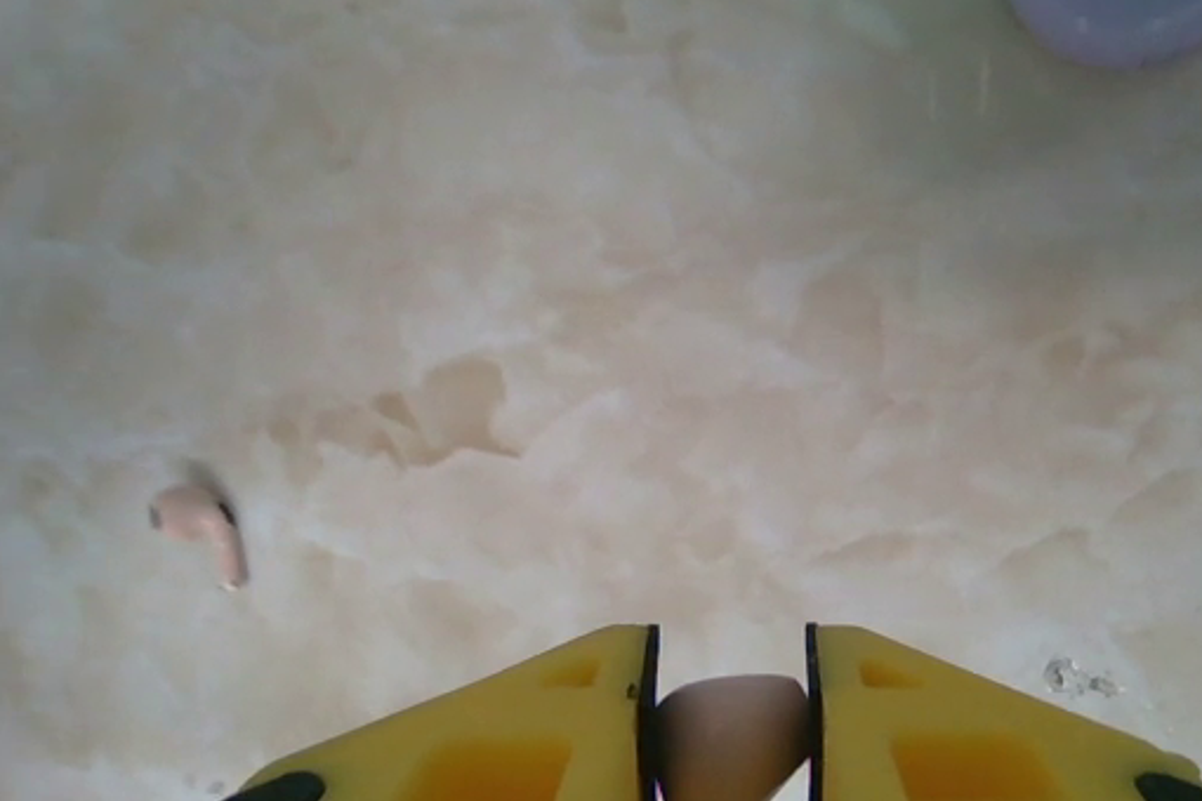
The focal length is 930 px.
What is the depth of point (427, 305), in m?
0.246
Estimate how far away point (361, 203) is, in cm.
25.4
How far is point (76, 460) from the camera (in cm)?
28.0
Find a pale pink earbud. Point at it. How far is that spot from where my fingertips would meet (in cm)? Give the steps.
Where the fingertips would meet: pixel (735, 675), depth ~ 9.3 cm
Pale pink earbud: pixel (187, 510), depth ~ 25.3 cm
Forward = object depth - fingertip depth = 25.3 - 9.3 = 16.0 cm
Right of the fingertips ~ -15.0 cm
Down from the fingertips ~ 1.5 cm
Distance = sqrt(forward**2 + right**2 + down**2) = sqrt(16.0**2 + (-15.0)**2 + 1.5**2) = 22.0 cm
